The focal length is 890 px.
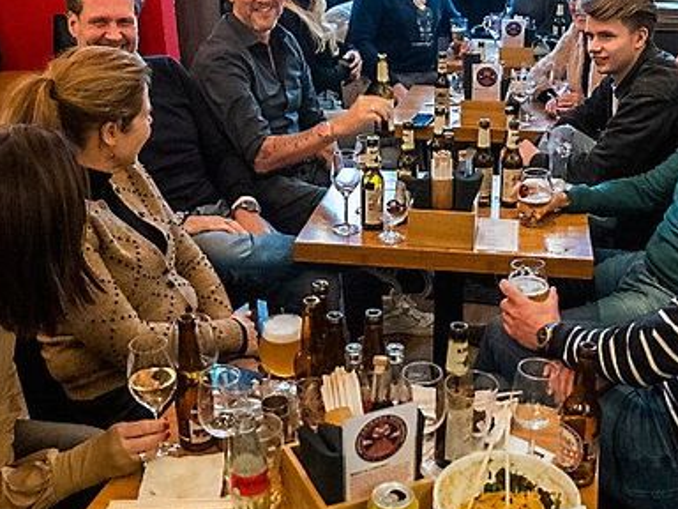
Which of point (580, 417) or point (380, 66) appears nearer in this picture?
point (580, 417)

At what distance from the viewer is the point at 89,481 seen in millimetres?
1628

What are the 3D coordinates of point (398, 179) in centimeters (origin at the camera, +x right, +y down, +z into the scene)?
(19, -24, 283)

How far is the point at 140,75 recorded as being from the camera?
221cm

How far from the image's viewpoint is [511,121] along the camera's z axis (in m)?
3.63

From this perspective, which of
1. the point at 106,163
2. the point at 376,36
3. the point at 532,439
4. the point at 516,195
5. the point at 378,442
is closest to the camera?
the point at 378,442

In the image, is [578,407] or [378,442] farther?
[578,407]

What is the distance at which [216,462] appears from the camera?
5.22ft

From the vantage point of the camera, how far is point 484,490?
57.5 inches

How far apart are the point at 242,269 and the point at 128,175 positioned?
638mm

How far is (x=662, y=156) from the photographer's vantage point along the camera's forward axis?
328 cm

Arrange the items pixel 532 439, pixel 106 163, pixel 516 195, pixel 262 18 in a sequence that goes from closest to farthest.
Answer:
1. pixel 532 439
2. pixel 106 163
3. pixel 516 195
4. pixel 262 18

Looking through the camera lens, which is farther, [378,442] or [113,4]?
[113,4]

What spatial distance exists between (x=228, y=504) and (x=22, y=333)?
53 centimetres

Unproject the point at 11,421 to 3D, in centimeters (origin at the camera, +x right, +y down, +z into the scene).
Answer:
(-66, 34, 178)

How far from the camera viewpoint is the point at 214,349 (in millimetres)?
2008

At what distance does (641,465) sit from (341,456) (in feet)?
2.79

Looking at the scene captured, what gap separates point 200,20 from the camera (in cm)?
577

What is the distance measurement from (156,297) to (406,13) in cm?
352

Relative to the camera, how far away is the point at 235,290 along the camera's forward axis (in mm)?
3037

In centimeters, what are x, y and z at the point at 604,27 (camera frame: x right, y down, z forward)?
(97, -83, 323)

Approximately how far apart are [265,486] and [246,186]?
2034mm

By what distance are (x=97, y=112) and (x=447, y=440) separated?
118cm
